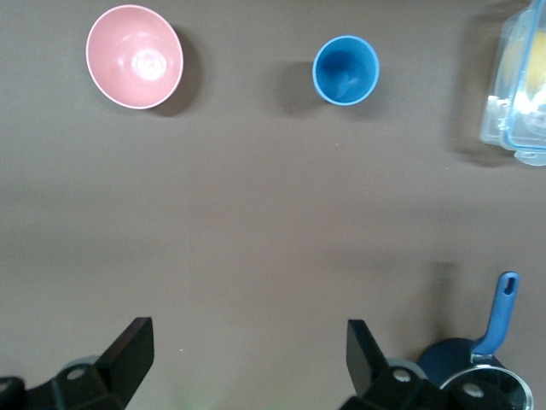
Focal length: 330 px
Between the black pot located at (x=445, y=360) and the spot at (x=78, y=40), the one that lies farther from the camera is the black pot located at (x=445, y=360).
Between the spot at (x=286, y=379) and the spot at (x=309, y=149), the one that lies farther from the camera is the spot at (x=286, y=379).
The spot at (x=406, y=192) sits 0.566 m from the camera.
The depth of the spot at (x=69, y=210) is 0.567 m.
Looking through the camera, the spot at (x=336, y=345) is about 0.633 m away.
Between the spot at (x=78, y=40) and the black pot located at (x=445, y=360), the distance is 0.812 m.
